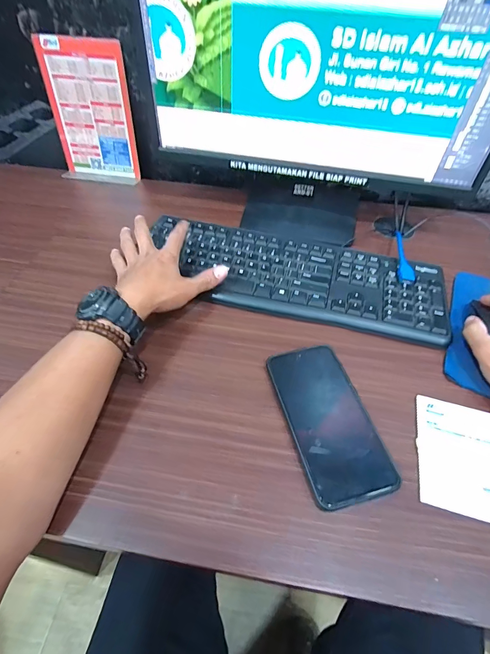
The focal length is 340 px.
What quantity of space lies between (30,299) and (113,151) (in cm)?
34.1

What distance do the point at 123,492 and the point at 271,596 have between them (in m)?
0.779

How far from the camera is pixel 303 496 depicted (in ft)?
0.985

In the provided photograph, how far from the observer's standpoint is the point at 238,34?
427mm

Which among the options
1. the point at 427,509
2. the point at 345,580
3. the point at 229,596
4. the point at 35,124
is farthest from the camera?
the point at 229,596

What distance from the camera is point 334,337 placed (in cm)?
41.6

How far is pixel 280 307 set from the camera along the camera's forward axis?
1.423 ft

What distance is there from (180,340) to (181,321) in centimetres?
3.3

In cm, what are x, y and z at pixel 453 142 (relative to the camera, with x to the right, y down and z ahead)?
(28.3, -25.0, 45.7)

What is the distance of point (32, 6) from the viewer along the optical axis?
53.1 cm

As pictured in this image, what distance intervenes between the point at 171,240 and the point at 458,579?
1.435 feet

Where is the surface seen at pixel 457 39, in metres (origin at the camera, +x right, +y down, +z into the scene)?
(0.244, -0.329, 0.386)

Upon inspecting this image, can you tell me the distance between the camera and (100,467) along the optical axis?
1.014ft

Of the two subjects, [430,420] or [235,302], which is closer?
[430,420]

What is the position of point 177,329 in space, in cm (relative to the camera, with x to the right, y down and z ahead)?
(-8.3, 0.3, 41.6)

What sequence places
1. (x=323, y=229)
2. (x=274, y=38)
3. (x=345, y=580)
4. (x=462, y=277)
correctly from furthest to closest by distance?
1. (x=323, y=229)
2. (x=462, y=277)
3. (x=274, y=38)
4. (x=345, y=580)

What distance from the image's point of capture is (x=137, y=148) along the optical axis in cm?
65.2

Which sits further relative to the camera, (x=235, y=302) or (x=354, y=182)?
(x=354, y=182)

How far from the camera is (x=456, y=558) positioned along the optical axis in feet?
0.891

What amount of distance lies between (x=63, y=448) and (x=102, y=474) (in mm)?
51

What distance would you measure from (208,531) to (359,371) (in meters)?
0.229

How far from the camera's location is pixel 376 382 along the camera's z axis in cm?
38.0

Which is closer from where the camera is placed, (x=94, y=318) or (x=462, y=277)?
(x=94, y=318)
